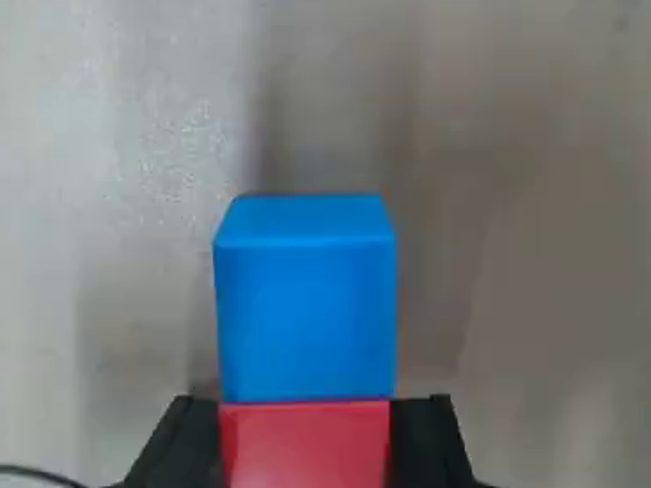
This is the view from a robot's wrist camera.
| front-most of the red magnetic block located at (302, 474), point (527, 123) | the red magnetic block located at (302, 474) |
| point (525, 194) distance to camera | 16.8cm |
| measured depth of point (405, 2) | 15.6cm |
